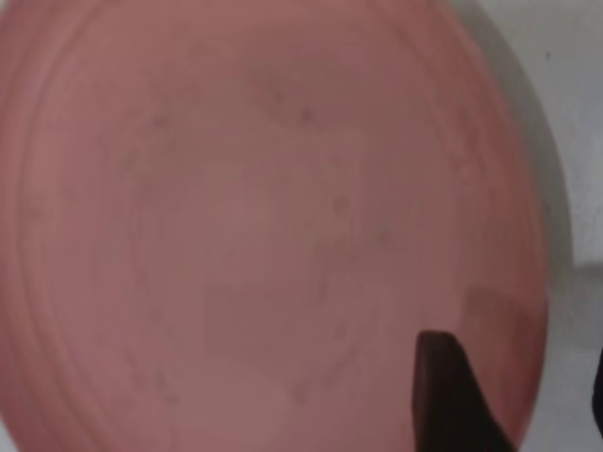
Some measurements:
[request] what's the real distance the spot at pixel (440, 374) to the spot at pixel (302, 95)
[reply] 8.9cm
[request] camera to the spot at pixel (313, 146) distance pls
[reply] 16.2cm
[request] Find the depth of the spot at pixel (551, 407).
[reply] 13.9cm
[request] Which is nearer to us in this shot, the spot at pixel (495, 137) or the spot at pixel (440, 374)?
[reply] the spot at pixel (440, 374)
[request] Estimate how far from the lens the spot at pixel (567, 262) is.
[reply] 13.4cm
